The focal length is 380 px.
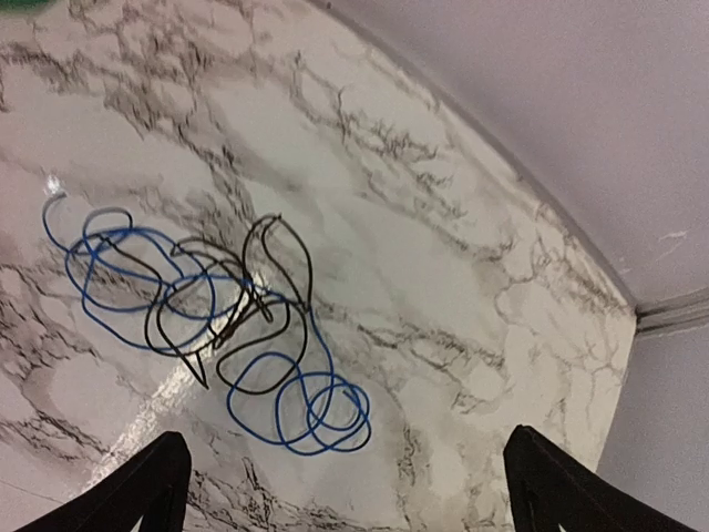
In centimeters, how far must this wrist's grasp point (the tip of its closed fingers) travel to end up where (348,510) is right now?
15.0

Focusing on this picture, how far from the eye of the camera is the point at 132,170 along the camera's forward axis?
0.217m

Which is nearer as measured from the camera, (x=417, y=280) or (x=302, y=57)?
(x=417, y=280)

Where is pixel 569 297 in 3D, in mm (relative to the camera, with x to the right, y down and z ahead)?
(216, 33, 323)

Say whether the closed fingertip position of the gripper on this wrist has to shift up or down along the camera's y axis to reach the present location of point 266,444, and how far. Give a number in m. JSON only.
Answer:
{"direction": "down", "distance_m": 0.053}

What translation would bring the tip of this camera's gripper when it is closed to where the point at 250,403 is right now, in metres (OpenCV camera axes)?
(-0.055, 0.029, 0.111)

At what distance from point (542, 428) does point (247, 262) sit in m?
0.268

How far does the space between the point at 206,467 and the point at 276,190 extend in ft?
0.585

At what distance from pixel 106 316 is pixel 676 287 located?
21.77 inches

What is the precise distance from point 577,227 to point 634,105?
15.0cm

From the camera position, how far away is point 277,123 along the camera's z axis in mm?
264

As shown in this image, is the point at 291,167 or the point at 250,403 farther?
the point at 291,167

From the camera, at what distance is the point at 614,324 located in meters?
0.343

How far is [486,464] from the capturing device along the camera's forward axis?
9.63 inches

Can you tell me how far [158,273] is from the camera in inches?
8.15

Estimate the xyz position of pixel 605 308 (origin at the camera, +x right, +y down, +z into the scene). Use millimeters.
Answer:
(279, 49, 343)

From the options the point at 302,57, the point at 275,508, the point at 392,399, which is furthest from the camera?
the point at 302,57

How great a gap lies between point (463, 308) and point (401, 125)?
0.158m

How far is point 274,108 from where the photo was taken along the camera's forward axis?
267 mm

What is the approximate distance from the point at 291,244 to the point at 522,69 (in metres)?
0.260

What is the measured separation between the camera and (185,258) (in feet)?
0.706

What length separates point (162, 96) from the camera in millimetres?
238

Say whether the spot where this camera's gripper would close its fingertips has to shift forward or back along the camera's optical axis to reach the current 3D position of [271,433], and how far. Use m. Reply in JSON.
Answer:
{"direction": "forward", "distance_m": 0.111}

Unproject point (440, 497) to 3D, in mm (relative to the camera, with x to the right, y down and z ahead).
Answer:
(66, 162, 226)

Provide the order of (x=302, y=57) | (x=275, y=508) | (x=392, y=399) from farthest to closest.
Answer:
(x=302, y=57) → (x=392, y=399) → (x=275, y=508)

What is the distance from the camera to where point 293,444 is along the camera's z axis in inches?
8.12

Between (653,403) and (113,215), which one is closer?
(113,215)
